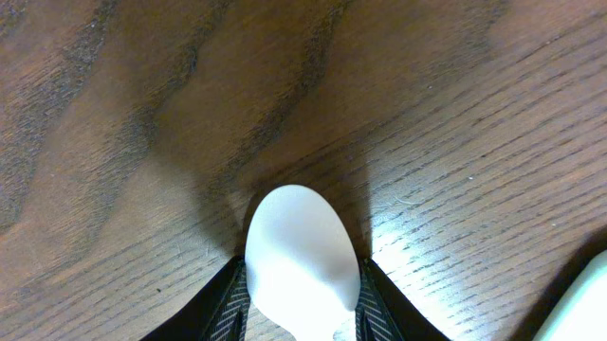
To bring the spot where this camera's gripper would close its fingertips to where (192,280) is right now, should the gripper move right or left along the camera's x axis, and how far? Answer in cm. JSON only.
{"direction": "left", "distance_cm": 3.5}

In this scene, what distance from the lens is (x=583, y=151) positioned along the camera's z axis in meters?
0.078

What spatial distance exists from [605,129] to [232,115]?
92 mm

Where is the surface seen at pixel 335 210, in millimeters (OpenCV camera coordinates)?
(10, 12, 86)

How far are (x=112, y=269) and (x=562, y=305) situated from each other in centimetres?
14.2

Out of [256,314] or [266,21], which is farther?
[256,314]

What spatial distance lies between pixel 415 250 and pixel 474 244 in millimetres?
17

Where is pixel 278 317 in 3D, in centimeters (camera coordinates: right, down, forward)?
(-0.7, 4.5, 9.3)

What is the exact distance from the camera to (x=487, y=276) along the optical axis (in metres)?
0.096

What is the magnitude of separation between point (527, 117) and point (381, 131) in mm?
35

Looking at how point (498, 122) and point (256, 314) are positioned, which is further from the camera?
point (256, 314)

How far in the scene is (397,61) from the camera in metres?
0.070

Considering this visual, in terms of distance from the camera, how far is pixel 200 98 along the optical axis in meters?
0.074

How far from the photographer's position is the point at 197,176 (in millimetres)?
83

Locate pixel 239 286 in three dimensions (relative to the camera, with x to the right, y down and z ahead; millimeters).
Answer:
(-17, 32, 83)

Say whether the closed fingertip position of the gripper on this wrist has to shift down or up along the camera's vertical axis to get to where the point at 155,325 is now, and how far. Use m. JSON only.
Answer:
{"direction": "down", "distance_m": 0.021}

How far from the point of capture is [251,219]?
88 mm

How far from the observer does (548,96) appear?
0.072 metres

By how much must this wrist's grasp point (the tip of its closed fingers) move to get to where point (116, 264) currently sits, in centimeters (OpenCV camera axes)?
(-5.8, -0.5, 0.2)

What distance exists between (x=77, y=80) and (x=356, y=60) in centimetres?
6.6

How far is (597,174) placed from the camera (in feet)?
0.264

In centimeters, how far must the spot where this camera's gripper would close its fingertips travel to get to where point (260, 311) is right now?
1.5

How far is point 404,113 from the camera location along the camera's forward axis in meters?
0.074

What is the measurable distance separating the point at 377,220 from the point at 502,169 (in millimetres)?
35

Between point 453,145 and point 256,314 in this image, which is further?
point 256,314
